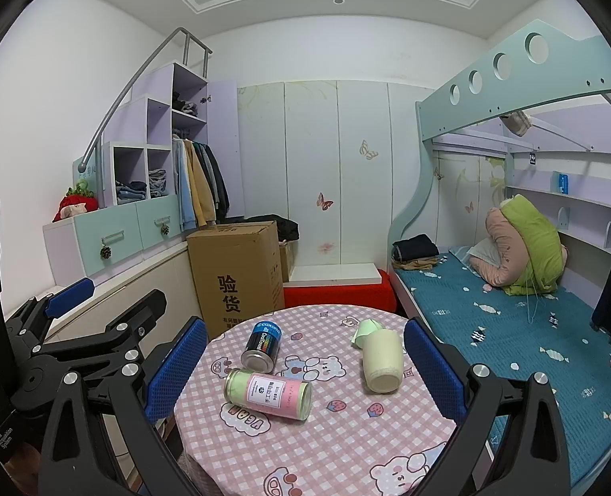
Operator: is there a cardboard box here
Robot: Yes
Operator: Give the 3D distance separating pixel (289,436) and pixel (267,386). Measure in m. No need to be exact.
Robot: 0.09
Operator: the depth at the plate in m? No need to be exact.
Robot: Plate not found
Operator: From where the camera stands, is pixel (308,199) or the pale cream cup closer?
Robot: pale cream cup
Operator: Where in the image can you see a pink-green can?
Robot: (268,393)
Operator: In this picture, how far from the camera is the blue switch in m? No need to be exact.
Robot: No blue switch in view
